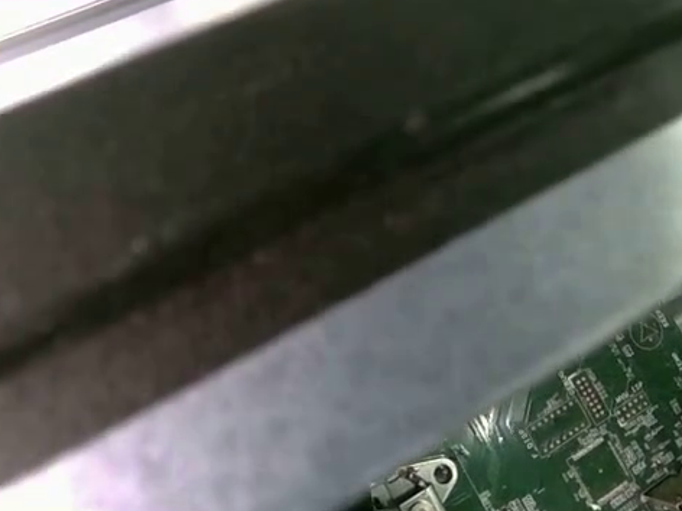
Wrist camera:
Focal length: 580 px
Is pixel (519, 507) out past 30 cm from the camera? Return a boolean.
false
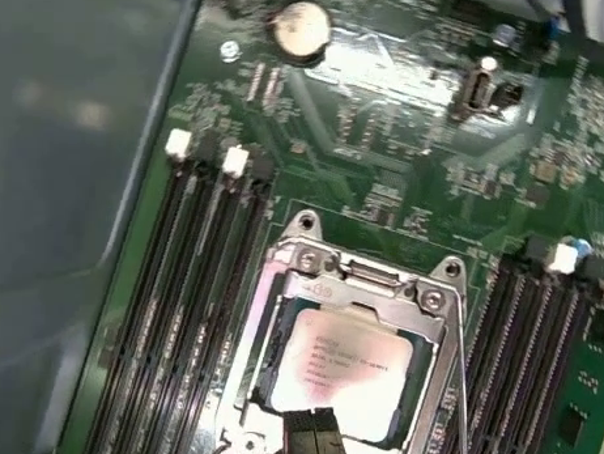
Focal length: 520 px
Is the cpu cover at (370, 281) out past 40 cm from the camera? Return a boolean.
false
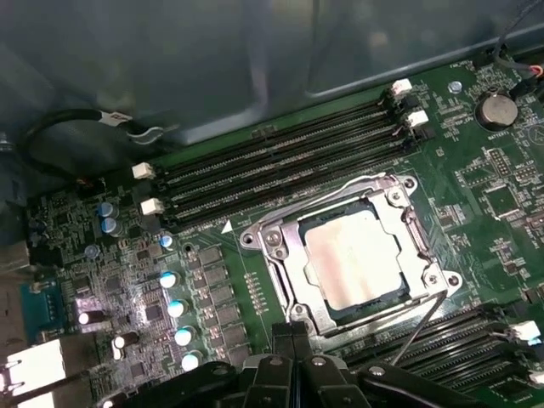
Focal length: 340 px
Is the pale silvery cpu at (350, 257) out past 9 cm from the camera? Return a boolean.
true
